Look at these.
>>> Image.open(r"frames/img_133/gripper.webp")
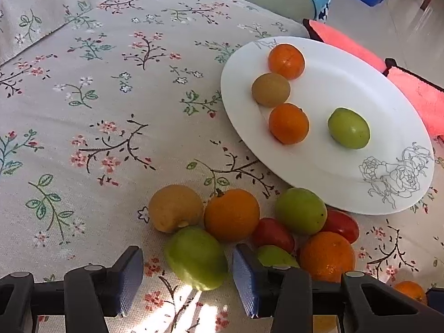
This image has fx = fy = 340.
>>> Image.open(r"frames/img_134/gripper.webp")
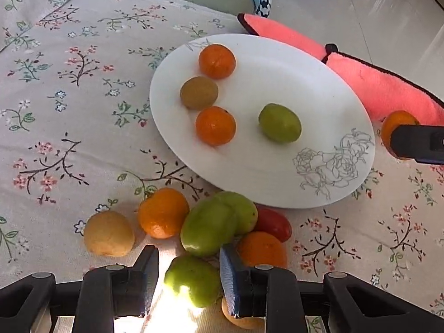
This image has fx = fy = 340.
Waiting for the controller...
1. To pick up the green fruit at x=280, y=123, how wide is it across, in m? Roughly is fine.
0.04 m
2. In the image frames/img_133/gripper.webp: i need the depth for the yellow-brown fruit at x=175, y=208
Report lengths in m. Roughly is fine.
0.18 m
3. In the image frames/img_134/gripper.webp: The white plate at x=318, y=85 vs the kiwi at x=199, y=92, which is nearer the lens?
the kiwi
